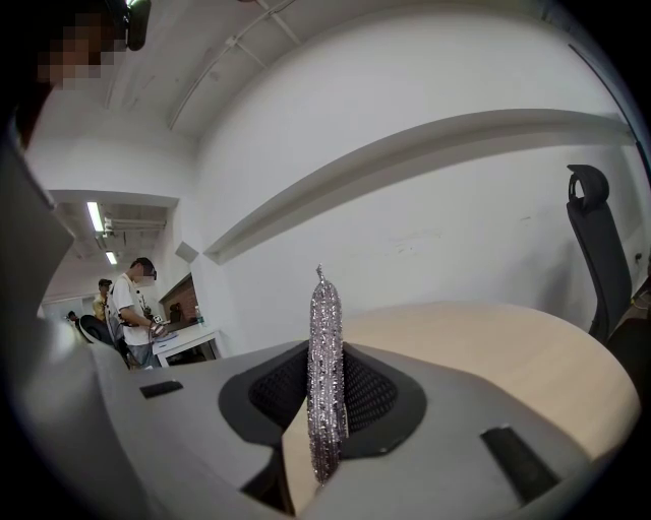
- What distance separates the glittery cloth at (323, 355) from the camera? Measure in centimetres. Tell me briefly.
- Roughly 7.9 cm from the viewpoint.
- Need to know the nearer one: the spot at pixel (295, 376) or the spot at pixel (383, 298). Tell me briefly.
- The spot at pixel (295, 376) sits closer.
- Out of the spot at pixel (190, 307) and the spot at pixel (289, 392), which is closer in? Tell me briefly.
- The spot at pixel (289, 392), by the look of it.
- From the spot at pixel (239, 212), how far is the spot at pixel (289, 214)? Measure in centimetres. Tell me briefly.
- Just about 36.8 cm.
